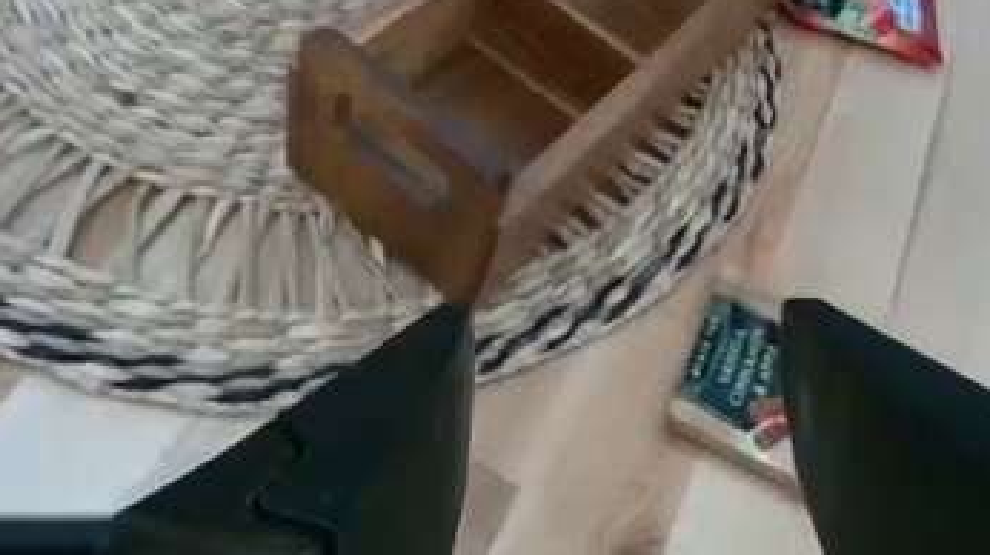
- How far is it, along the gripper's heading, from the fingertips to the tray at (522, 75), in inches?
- about 8.7in
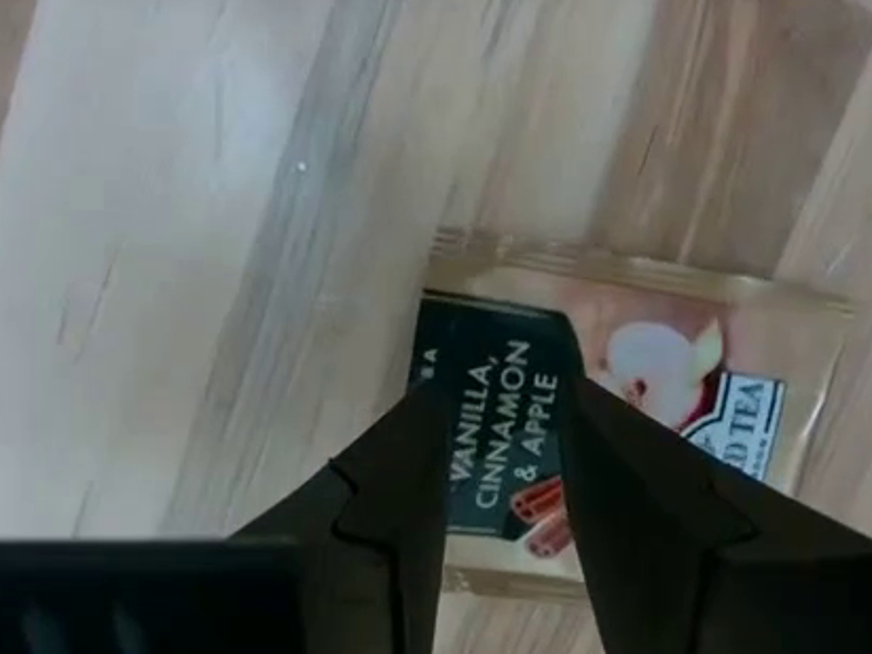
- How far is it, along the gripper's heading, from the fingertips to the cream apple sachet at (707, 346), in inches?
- about 0.6in
